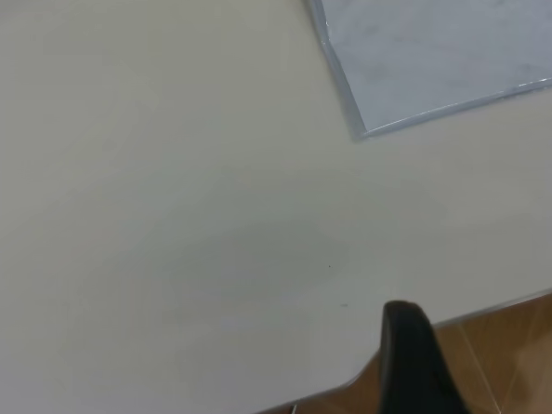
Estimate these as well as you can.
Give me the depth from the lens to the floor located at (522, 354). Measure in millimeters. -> That's 1201 millimeters.
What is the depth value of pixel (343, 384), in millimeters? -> That's 451 millimeters.
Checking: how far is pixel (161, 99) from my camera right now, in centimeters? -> Its depth is about 58.2 centimeters.
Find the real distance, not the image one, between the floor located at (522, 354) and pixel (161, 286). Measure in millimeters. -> They're about 970 millimeters apart.
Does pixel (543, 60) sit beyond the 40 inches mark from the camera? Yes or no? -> no
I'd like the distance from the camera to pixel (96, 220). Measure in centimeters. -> 52.7 centimeters from the camera.
